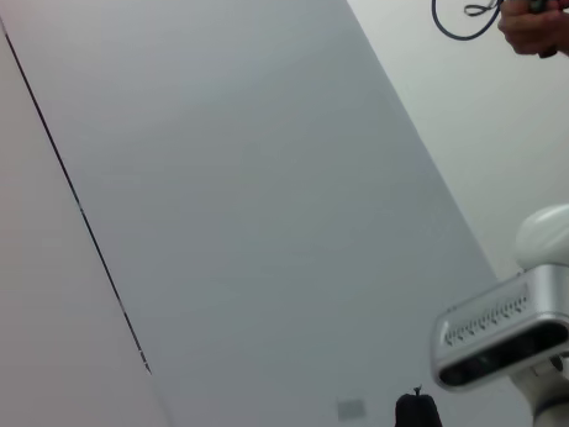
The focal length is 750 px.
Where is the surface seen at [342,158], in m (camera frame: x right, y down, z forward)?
(0.069, -0.066, 0.905)

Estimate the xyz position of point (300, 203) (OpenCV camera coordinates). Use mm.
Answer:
(19, -13, 914)

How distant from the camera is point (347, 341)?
883 millimetres

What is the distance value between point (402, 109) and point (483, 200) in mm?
863

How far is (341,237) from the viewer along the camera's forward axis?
0.896 m

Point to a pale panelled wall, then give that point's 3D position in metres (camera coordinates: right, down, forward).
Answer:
(236, 169), at (-0.060, -0.055, 0.942)

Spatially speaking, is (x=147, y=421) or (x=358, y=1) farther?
(x=358, y=1)

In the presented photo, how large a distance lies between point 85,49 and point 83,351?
0.414 metres

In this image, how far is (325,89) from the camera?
919mm

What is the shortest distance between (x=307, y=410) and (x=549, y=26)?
0.513 m

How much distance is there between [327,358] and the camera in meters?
0.888

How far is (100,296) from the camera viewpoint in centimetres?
94.5

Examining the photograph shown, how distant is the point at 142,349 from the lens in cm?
95.3

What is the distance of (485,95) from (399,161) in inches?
35.57

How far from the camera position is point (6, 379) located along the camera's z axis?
0.738m

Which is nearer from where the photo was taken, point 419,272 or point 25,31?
point 419,272

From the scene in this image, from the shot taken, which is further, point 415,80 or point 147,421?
point 415,80

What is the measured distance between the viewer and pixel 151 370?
0.947 meters
